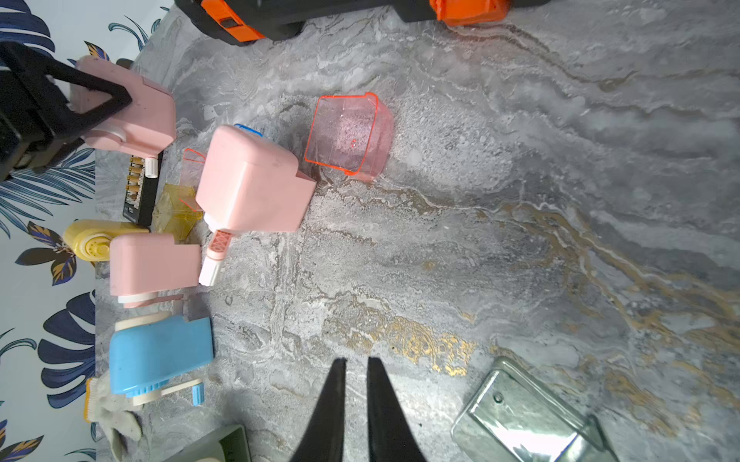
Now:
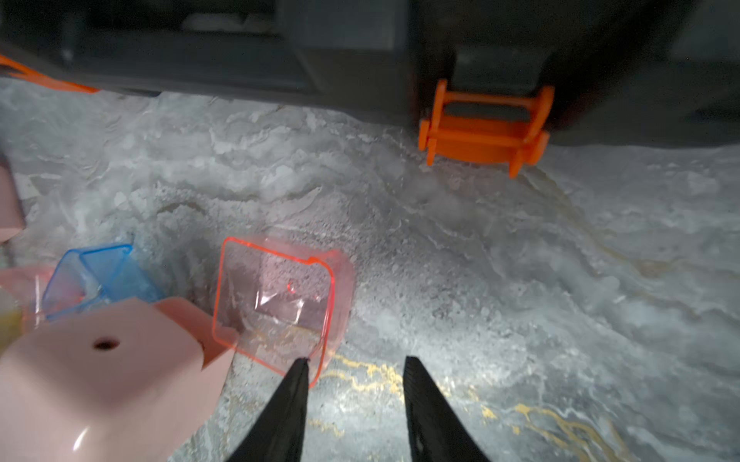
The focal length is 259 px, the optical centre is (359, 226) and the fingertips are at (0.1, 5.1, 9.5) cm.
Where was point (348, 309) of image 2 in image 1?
[388, 153]
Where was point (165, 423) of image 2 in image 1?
[274, 196]
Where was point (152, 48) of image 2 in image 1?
out of view
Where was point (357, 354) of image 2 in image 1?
[391, 184]
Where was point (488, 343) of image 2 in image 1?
[483, 162]
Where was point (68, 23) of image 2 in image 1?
out of view
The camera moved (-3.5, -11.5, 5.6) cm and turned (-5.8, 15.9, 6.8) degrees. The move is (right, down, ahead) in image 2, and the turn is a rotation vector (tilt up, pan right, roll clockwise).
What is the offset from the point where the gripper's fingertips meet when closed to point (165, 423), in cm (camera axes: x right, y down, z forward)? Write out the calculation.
Same point in image 1: (274, 196)
Lens distortion: small
Corrected for the turn = (274, 196) rotated by (5.8, -15.9, -6.8) degrees = (176, 179)
Shift in y = 179 - 423 = -244 px
Pixels from centre = 179 - 226 = -47 px
Depth = (focal length * move down - pixels from centre * move ahead) / shift = (259 * (-11.5) - (-47) * 5.6) / (-244) = (-2978.5 - (-263.2)) / (-244) = -2715.3 / (-244) = 11.1 cm
Right of the camera ≈ -8.3 cm
Down from the camera ≈ 7.9 cm
Offset = (right, down, depth) - fingertips = (-8.3, 7.9, 11.1) - (0.1, 5.1, 9.5) = (-8.4, 2.8, 1.6) cm
Between the fingers? no
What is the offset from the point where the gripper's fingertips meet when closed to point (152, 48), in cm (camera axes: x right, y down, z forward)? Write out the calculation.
Same point in image 1: out of view, so can't triangulate
Depth ≈ 10.2 cm
Right of the camera ≈ -8.2 cm
Down from the camera ≈ -6.6 cm
Offset = (right, down, depth) - fingertips = (-8.2, -6.6, 10.2) - (0.1, 5.1, 9.5) = (-8.3, -11.7, 0.7) cm
Between the fingers? no
